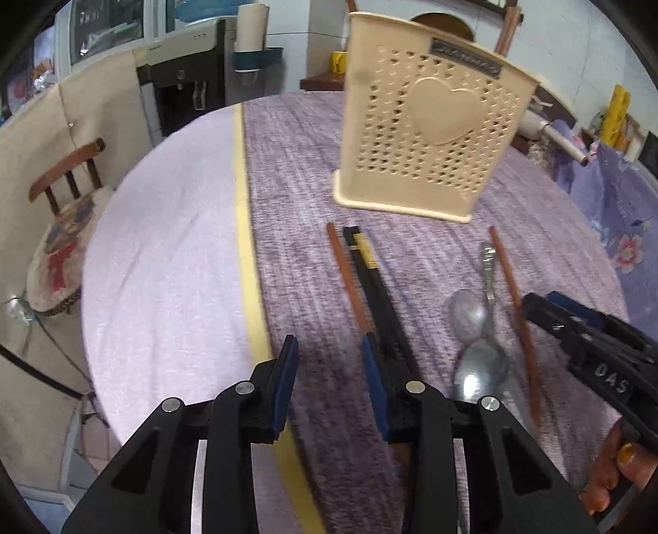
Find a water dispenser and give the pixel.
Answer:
[185, 90]

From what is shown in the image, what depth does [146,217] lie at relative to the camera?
0.593 ft

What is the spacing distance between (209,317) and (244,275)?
35mm

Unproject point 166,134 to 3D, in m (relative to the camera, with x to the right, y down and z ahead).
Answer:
(-0.595, -0.517, 0.666)

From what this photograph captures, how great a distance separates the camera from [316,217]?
0.627ft

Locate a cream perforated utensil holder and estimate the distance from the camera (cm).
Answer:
(427, 136), 14.5 cm

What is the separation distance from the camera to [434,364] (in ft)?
0.418

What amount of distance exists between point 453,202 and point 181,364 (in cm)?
23.2

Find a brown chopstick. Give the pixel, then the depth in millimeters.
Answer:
[350, 279], 155 millimeters

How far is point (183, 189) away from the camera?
0.206 metres

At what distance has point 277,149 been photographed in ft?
0.854

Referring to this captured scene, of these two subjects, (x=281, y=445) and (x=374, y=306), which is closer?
(x=281, y=445)

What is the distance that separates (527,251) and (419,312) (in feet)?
0.522

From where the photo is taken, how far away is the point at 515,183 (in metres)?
0.294

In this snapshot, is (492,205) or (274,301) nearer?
(274,301)

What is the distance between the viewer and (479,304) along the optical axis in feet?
0.460

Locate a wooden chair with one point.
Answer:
[69,173]

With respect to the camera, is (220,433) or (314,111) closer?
(220,433)

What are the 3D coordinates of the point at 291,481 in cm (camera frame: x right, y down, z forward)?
(-1.7, 9.4, 8.6)

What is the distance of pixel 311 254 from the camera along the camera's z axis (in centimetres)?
16.8

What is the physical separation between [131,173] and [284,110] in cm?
26.5
